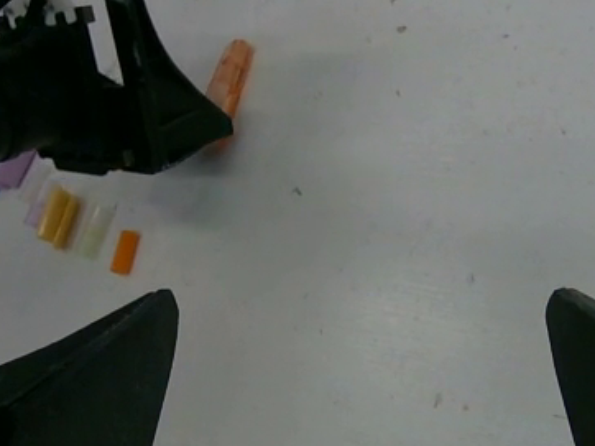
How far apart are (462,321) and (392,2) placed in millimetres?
219

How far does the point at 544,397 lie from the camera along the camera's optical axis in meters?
0.301

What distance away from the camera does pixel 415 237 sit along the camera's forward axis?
36.2cm

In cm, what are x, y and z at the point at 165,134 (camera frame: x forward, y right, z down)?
(38.4, -7.6, -5.2)

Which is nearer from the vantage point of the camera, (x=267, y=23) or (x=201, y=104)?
(x=201, y=104)

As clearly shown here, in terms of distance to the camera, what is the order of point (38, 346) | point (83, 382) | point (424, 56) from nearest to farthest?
point (83, 382), point (424, 56), point (38, 346)

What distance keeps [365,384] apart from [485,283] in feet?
0.278

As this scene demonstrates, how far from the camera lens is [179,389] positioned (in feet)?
1.364

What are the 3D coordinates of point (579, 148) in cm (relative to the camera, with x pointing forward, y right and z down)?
(32.7, 14.9, -3.9)

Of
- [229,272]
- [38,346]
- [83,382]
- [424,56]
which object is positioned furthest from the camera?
[38,346]

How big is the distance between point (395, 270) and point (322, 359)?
0.213ft

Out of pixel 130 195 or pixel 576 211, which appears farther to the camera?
pixel 130 195

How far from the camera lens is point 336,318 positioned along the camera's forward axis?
0.373 m

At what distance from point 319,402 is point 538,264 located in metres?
0.141

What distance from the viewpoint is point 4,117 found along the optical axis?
1.074ft

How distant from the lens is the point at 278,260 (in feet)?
1.334

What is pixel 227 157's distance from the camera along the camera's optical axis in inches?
17.98

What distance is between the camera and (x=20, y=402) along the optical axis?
0.087 meters

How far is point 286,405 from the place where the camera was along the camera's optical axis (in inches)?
14.66

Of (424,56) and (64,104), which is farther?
(424,56)

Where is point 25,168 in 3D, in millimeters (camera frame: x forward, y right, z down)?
(570, -228, -46)

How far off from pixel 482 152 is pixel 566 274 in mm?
84

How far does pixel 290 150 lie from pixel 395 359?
0.516ft
